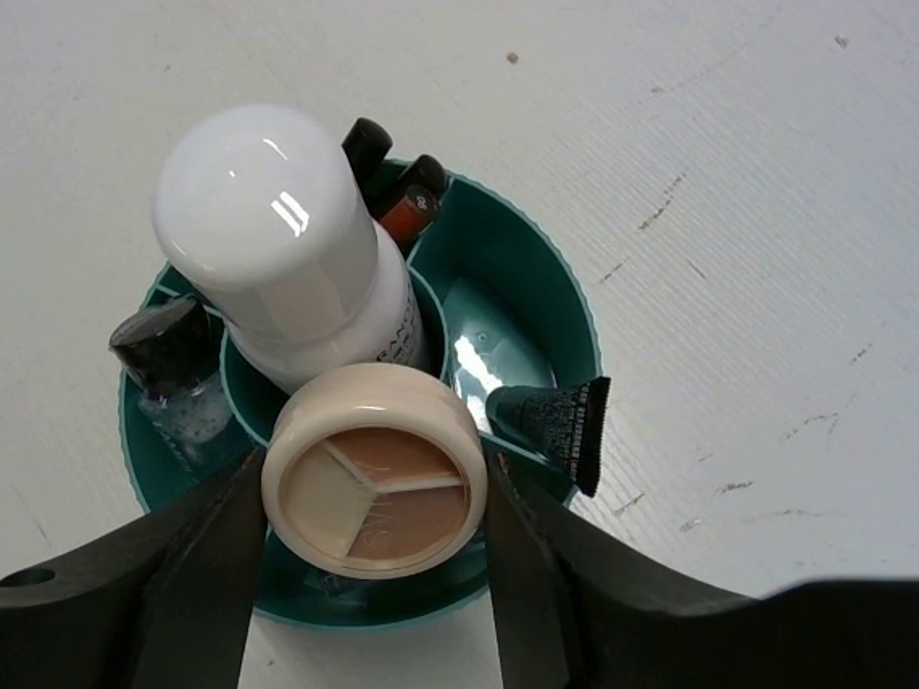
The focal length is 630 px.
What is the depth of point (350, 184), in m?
0.106
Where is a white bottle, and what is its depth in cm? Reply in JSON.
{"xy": [261, 218], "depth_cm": 10.1}
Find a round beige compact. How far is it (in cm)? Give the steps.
Location: (376, 467)
Endpoints: (263, 471), (486, 471)
Span in pixels = 486 - 263 = 223 px
Real span ≈ 4.6 cm
Distance = focal length × real span / span in pixels = 630 × 4.6 / 223 = 13.0 cm
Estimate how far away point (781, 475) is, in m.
0.260
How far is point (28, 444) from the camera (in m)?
0.300
